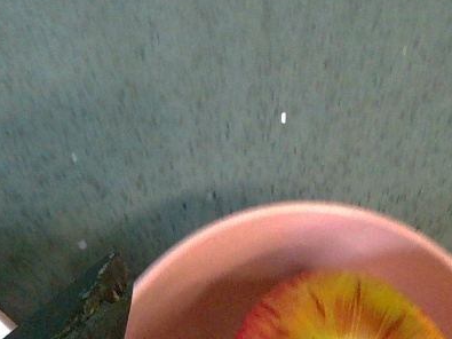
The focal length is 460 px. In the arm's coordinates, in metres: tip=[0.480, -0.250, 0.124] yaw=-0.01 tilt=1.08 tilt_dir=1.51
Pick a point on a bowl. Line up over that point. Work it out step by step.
Bowl: at (191, 293)
Going straight down, the gripper lands at: (286, 300)
Gap right in the picture ≈ -0.028 m
Gap up in the picture ≈ 0.008 m
Picture right, in the arm's axes = (cos(yaw), sin(yaw)) = (cos(-0.01), sin(-0.01)) = (1.000, -0.010)
Picture up, in the arm's axes = (-sin(yaw), cos(yaw)) = (0.010, 1.000)
Move = gap right × picture right + gap up × picture up = -0.028 × (1.000, -0.010) + 0.008 × (0.010, 1.000) = (-0.028, 0.008) m
Target = tip + move = (0.480, -0.250) + (-0.028, 0.008) = (0.452, -0.242) m
Length of the move = √((-0.028)² + 0.008²) = 0.029 m
Already lined up (within 0.02 m)? 0.029 ≥ 0.02, so no
